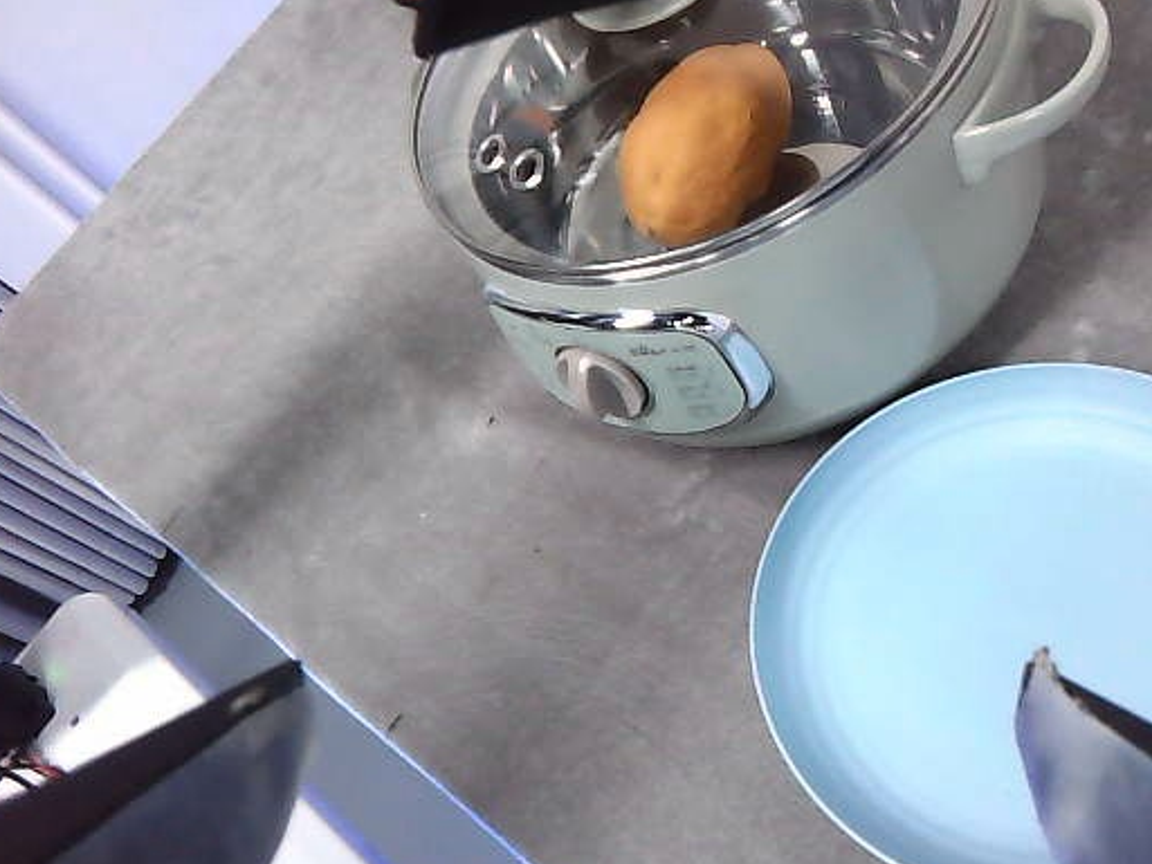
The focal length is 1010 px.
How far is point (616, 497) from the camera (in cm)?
47.5
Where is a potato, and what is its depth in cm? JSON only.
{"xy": [706, 140], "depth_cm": 41.7}
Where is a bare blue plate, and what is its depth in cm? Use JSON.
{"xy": [1061, 629], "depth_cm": 36.6}
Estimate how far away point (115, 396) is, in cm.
66.3
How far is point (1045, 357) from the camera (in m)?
0.424
